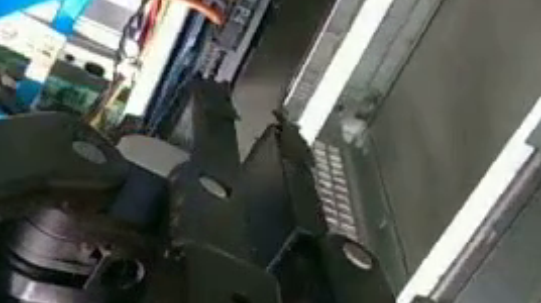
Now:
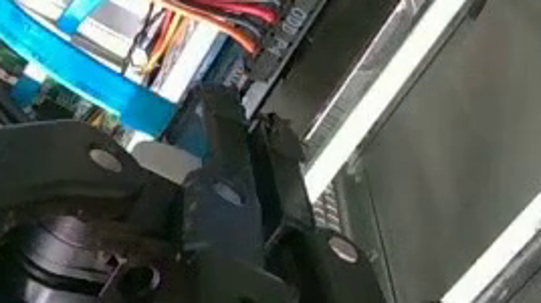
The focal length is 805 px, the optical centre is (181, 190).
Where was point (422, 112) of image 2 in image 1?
[421, 77]
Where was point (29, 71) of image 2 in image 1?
[30, 73]
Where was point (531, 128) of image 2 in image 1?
[518, 77]
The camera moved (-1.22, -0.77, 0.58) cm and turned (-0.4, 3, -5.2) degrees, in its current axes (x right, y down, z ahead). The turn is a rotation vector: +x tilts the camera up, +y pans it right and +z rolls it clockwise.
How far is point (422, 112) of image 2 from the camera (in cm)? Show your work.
Match in image 1: (421, 77)
Lens distortion: small
With the camera's turn undone = (421, 77) rotated by (0.4, -3, 5.2) degrees = (385, 93)
Disparity in x = 385 - 422 = -37 px
Pixels from centre = 385 - 181 = 204 px
Depth = (focal length × move right - pixels from centre × move ahead) / disparity = (805 × (-1.22) - 204 × 0.58) / (-37) = (-982.1 - 118.32) / (-37) = -1100.42 / (-37) = 29.7 cm
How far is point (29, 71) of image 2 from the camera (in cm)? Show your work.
Match in image 1: (30, 73)
Lens distortion: small
With the camera's turn undone = (30, 73) rotated by (0.4, -3, 5.2) degrees = (-3, 51)
Disparity in x = -3 - 29 = -32 px
Pixels from centre = -3 - 181 = -184 px
Depth = (focal length × move right - pixels from centre × move ahead) / disparity = (805 × (-1.22) - (-184) × 0.58) / (-32) = (-982.1 - (-106.72)) / (-32) = -875.38 / (-32) = 27.4 cm
